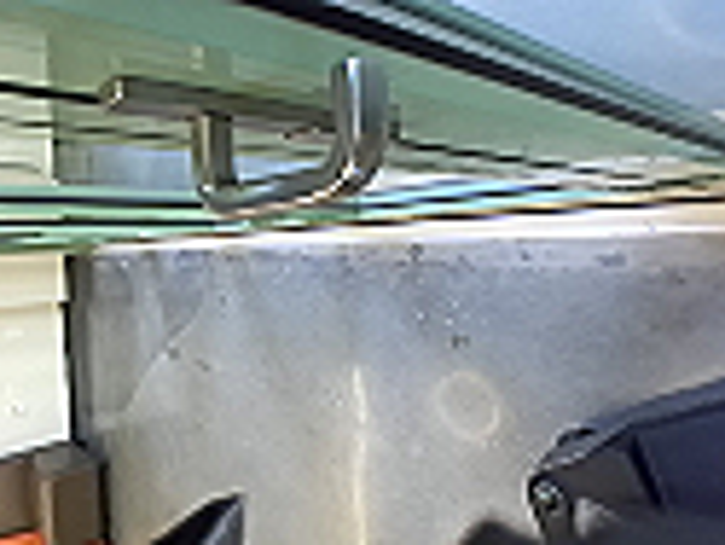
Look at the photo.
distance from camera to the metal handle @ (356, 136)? The camera is 20.5 centimetres from the metal handle @ (356, 136).
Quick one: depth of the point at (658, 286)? 108.1 centimetres from the camera.
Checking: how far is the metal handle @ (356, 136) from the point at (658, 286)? Estimated: 106.2 centimetres.
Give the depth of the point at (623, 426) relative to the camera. Its depth is about 99.7 centimetres.
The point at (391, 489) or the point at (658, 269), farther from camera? The point at (391, 489) lies farther out.
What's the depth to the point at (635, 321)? Depth: 111.4 centimetres.
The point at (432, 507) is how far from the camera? Its depth is about 153.4 centimetres.
